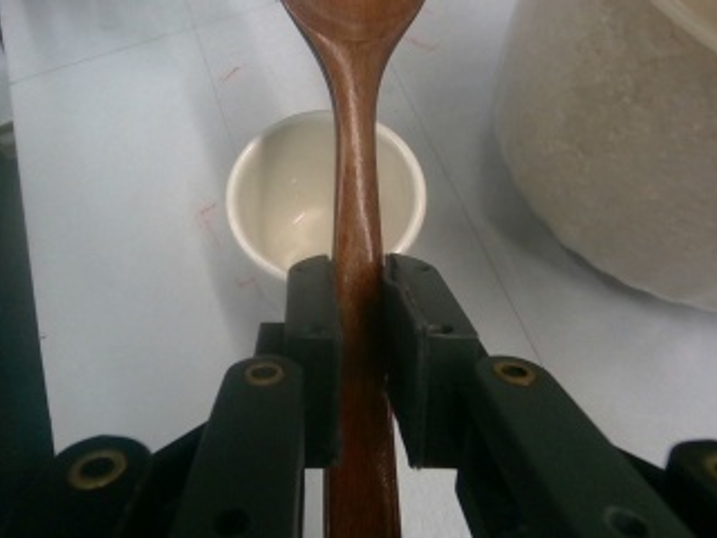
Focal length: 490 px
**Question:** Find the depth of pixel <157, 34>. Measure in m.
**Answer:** 0.262 meters

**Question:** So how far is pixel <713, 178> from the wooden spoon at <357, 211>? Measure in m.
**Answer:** 0.096 meters

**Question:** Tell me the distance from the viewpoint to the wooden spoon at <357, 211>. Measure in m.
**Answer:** 0.097 meters

